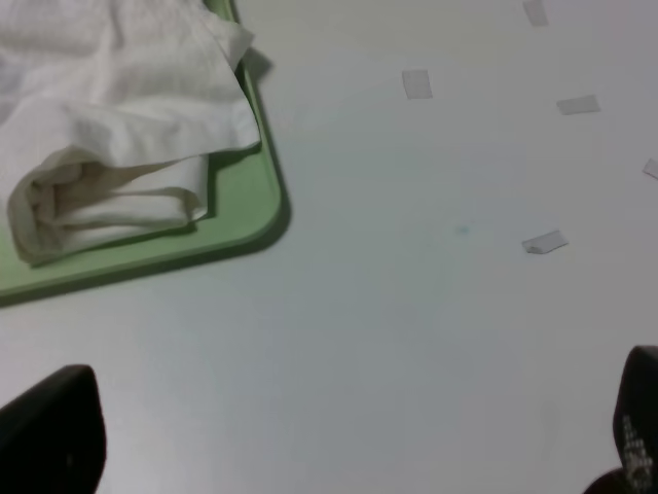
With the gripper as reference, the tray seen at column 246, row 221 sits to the left.
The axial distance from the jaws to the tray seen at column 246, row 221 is 28.4 cm.
